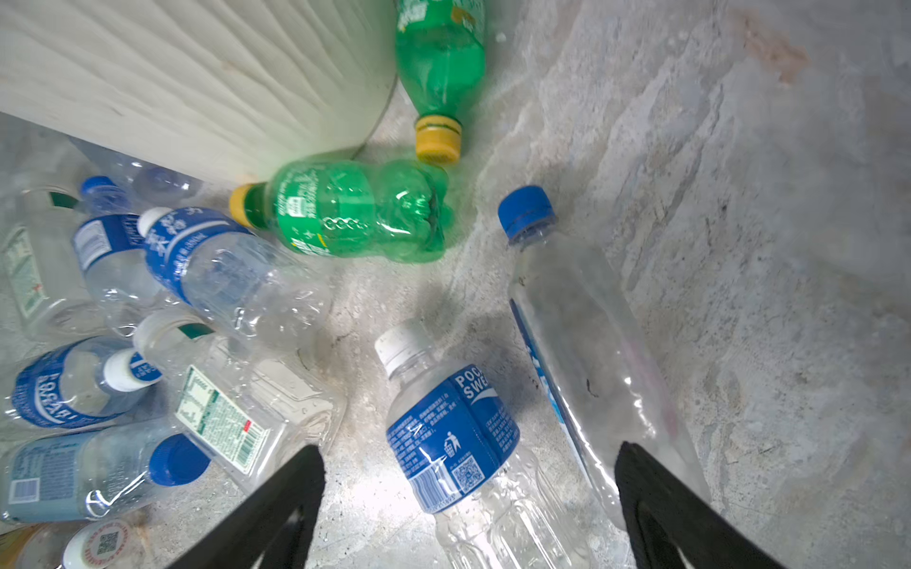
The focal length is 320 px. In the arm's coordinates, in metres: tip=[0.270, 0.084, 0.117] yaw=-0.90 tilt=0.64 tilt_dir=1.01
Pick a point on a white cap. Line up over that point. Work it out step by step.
White cap: at (100, 544)
Going straight down, the gripper lands at: (503, 397)
Gap right in the image ~ -0.304 m
Gap up in the image ~ -0.111 m
Image right, in the arm's axes = (cos(yaw), sin(yaw)) = (cos(-0.90), sin(-0.90)) = (0.622, -0.783)
Image up, in the arm's axes = (-sin(yaw), cos(yaw)) = (0.783, 0.622)
Move = gap right * image right + gap up * image up = -0.304 * (0.622, -0.783) + (-0.111) * (0.783, 0.622) = (-0.276, 0.169) m
New position = tip + move = (0.270, 0.084) + (-0.276, 0.169) = (-0.006, 0.253) m
Length of the move = sqrt((-0.276)**2 + 0.169**2) = 0.324 m
Already lined up (within 0.02 m)? 0.324 >= 0.02, so no
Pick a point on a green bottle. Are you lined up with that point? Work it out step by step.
Green bottle: at (345, 212)
Going straight down, the gripper lands at: (503, 397)
Gap right in the image ~ -0.088 m
Gap up in the image ~ 0.101 m
Image right, in the arm's axes = (cos(yaw), sin(yaw)) = (cos(-0.90), sin(-0.90)) = (0.622, -0.783)
Image up, in the arm's axes = (-sin(yaw), cos(yaw)) = (0.783, 0.622)
Move = gap right * image right + gap up * image up = -0.088 * (0.622, -0.783) + 0.101 * (0.783, 0.622) = (0.024, 0.132) m
New position = tip + move = (0.270, 0.084) + (0.024, 0.132) = (0.294, 0.216) m
Length of the move = sqrt(0.024**2 + 0.132**2) = 0.134 m
Lined up (within 0.02 m)? 0.134 >= 0.02, so no
